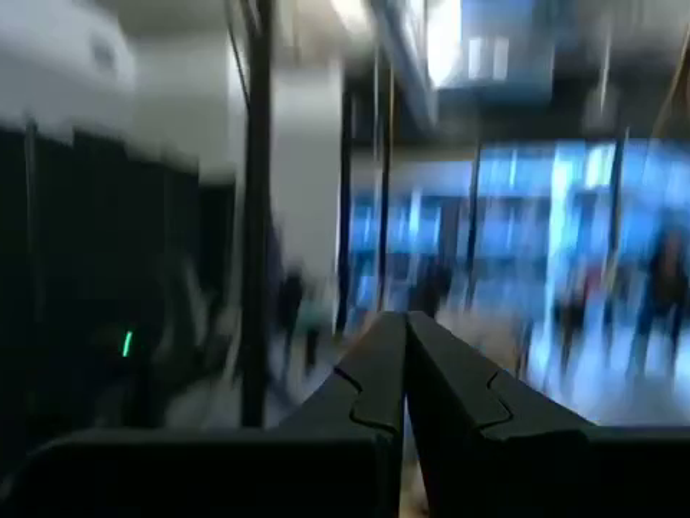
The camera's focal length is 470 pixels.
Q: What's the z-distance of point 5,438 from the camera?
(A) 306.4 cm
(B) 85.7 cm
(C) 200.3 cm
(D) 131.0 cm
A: D
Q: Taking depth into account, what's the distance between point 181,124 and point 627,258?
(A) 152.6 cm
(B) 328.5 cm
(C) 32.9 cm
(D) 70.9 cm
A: B
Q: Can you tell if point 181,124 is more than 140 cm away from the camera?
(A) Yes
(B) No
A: A
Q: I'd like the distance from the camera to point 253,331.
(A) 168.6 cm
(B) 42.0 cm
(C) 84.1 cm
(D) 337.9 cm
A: C
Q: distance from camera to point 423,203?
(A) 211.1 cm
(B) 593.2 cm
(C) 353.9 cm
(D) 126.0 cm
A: C
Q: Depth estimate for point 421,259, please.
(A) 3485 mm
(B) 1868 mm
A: A
